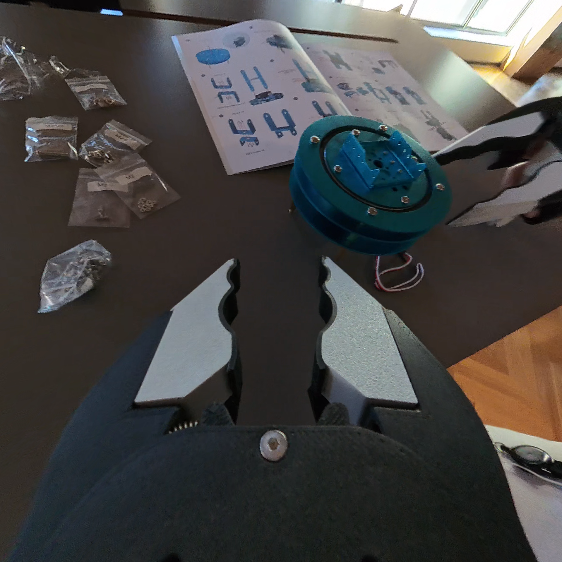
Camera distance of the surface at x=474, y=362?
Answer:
The camera is 155.8 centimetres from the surface at x=474, y=362.
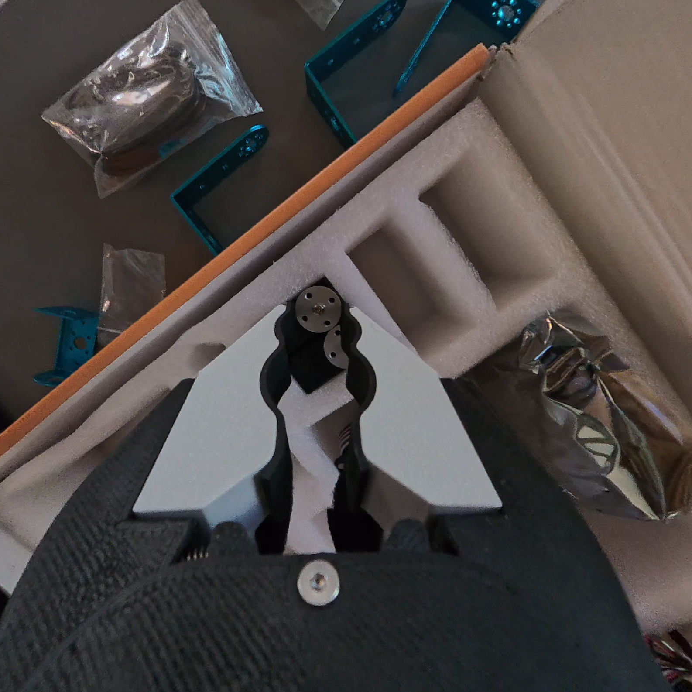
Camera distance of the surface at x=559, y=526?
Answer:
The camera is 6.4 centimetres from the surface at x=559, y=526.
